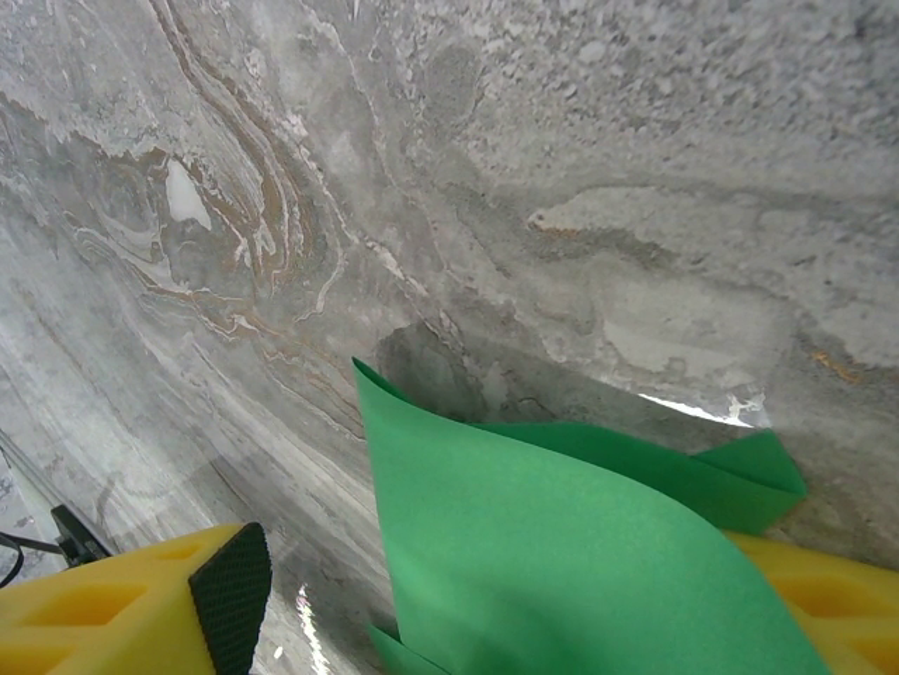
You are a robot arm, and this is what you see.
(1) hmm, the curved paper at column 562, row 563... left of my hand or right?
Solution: Right
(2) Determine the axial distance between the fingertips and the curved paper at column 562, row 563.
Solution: About 7 mm
